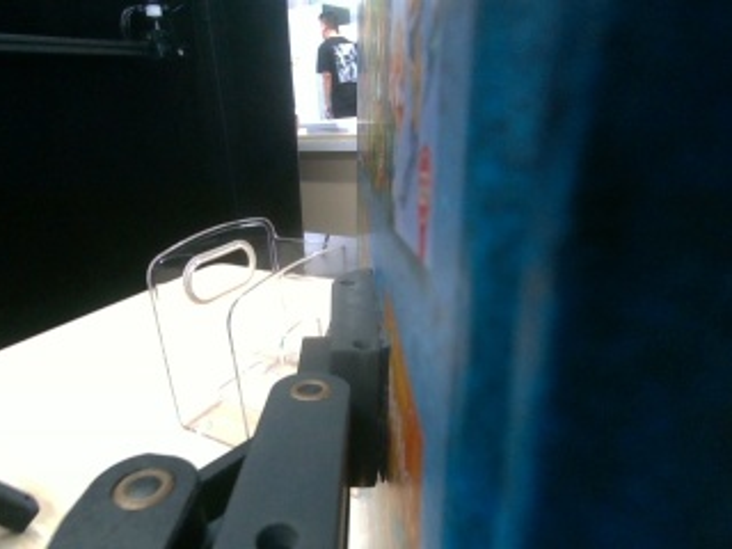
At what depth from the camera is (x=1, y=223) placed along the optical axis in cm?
110.0

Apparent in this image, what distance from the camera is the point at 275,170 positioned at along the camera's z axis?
5.432 feet

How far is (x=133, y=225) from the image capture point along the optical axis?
1416 millimetres

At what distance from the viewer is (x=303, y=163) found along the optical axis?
193.0 centimetres

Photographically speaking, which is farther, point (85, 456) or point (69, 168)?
point (69, 168)

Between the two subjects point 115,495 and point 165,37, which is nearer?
point 115,495

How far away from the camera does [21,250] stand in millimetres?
1146

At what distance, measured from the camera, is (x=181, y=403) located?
0.40m

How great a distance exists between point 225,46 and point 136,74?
0.27m

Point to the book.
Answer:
(595, 275)

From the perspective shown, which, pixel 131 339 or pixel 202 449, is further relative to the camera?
pixel 131 339

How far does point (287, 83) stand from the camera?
1.63m

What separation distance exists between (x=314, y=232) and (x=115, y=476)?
194.5 centimetres

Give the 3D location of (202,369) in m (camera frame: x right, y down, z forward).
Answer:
(-0.136, 0.079, 0.407)

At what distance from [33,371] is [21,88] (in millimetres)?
953

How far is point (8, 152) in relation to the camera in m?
1.11

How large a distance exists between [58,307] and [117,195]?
0.35m

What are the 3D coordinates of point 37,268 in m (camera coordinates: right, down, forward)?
(-0.804, -0.014, 1.181)
